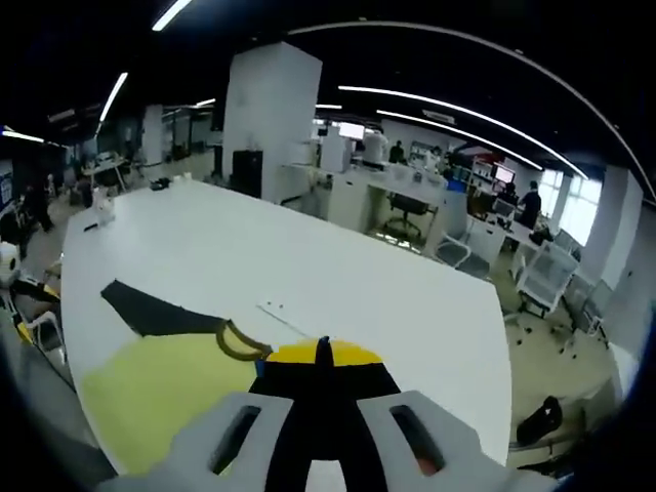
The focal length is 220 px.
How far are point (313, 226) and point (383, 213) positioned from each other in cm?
243.3

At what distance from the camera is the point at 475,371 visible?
0.385m

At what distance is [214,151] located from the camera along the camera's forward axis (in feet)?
10.685

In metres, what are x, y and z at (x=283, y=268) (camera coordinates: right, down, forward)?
(-0.134, 0.072, 0.693)

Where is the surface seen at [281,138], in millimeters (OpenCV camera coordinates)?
(-621, -1532, 2800)

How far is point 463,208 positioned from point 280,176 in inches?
94.40

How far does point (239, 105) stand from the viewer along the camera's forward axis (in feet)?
8.418

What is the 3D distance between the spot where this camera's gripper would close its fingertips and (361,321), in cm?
43.8

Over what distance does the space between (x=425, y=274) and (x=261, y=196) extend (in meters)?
2.726

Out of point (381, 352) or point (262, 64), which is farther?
point (262, 64)

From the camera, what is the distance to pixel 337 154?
2309 mm

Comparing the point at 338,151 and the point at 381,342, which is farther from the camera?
the point at 338,151

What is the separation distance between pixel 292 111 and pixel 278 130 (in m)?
0.412

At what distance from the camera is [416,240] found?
9.677 feet

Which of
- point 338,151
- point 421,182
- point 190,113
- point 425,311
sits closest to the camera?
point 425,311

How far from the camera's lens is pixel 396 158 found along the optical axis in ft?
17.984

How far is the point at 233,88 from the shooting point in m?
2.494

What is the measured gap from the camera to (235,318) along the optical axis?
483 millimetres

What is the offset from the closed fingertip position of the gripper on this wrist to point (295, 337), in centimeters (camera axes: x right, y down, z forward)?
(-7.8, 15.6, 33.8)

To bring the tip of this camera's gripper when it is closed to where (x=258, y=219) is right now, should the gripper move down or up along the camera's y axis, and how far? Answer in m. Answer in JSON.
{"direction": "up", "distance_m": 0.179}

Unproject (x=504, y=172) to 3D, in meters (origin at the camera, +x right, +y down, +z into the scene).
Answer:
(3.931, -1.600, 3.319)

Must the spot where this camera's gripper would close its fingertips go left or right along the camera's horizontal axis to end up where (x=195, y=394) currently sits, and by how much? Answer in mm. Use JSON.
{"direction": "left", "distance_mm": 255}

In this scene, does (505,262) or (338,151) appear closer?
(338,151)

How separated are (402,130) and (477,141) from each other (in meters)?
2.261

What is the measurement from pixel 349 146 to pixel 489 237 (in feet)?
6.045

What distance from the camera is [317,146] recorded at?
2.535 meters

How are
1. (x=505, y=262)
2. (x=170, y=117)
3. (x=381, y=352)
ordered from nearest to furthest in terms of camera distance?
(x=381, y=352) → (x=505, y=262) → (x=170, y=117)
